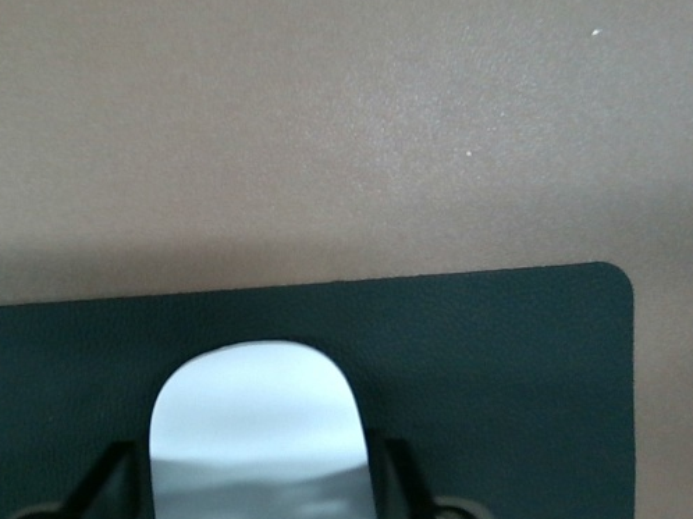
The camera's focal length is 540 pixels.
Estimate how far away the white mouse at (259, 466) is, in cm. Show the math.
Physical span: about 5.9 cm
Edges: (152, 474), (368, 458)
Span in pixels = sqrt((368 - 152)^2 + (474 - 458)^2) = 217 px
Depth = focal length * physical span / span in pixels = 540 * 5.9 / 217 = 14.7 cm
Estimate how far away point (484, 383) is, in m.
0.159
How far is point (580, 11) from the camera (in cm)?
14.9
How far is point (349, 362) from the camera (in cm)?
15.7
